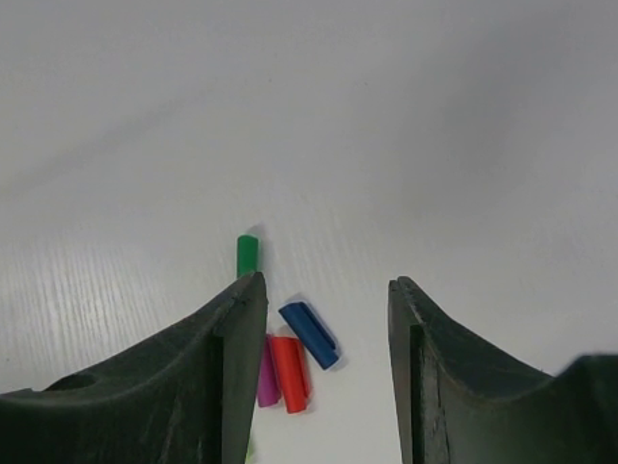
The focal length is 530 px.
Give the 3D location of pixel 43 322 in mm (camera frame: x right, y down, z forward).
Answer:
(-159, 54, 331)

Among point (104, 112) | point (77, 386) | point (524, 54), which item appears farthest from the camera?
point (104, 112)

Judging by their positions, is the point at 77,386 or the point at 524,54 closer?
the point at 77,386

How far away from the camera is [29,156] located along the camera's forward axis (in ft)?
1.165

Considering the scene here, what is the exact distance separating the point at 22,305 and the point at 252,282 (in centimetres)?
25.4

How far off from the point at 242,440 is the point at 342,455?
0.609 ft

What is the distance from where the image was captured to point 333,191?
31.3cm

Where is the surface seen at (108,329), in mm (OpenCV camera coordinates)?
(-118, 57, 323)

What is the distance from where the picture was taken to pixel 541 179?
29.2cm

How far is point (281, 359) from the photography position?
0.293 meters

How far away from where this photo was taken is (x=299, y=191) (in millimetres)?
317

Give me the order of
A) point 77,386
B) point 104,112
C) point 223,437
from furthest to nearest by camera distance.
point 104,112 > point 223,437 > point 77,386

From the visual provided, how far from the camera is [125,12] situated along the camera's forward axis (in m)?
0.363

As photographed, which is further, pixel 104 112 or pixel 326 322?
pixel 104 112

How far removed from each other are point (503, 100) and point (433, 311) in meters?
0.232

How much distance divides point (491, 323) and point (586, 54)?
0.554ft

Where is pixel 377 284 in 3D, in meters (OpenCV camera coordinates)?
(0.039, 0.030, 0.298)

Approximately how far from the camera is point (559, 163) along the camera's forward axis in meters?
0.292

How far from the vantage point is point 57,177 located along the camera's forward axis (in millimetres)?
348

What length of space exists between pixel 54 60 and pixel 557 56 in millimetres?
325

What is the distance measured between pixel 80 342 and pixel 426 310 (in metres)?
0.270

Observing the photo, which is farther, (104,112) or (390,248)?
(104,112)

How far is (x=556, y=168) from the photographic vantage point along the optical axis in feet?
0.957
